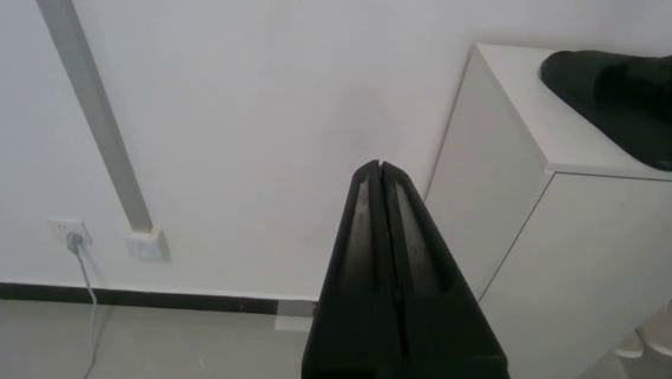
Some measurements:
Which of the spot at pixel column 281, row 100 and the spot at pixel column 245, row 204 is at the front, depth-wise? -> the spot at pixel column 281, row 100
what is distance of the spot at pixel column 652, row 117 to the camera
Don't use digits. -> thirty centimetres
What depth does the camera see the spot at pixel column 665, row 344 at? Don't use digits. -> fifty-three centimetres
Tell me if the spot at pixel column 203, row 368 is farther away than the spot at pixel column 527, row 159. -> yes
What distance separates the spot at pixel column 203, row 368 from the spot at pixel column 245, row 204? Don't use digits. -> thirty-five centimetres
